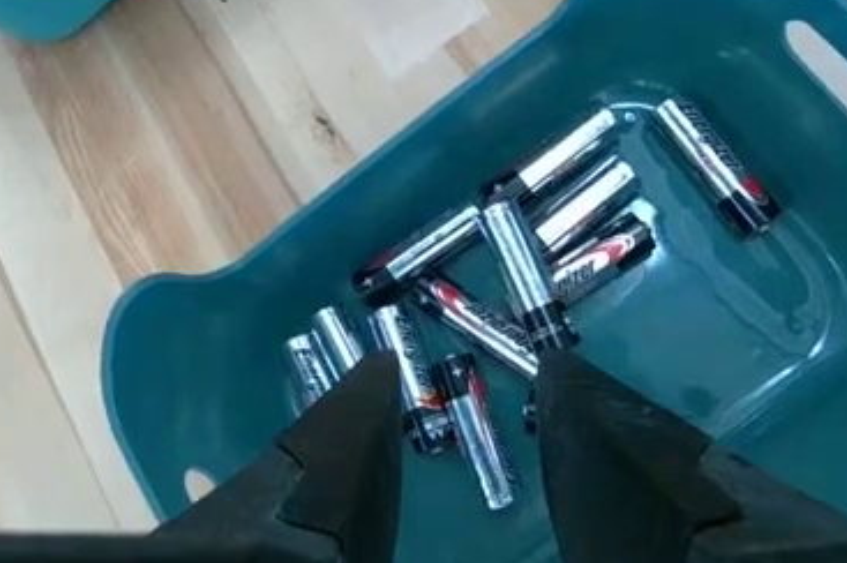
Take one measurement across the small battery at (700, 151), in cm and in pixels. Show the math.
Real size ≈ 4.9 cm
Edge pixels: (663, 105), (765, 230)
Apparent size = √((765 - 663)² + (230 - 105)²) = 161 px
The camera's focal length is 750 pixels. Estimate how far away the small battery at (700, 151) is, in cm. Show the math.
Distance = focal length × real size / apparent size = 750 × 4.9 / 161 = 22.8 cm
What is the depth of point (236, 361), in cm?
24.1
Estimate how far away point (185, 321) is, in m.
0.218
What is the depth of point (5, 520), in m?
0.288
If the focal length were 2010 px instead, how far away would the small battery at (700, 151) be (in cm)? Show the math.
Distance = focal length × real size / apparent size = 2010 × 4.9 / 161 = 61.2 cm
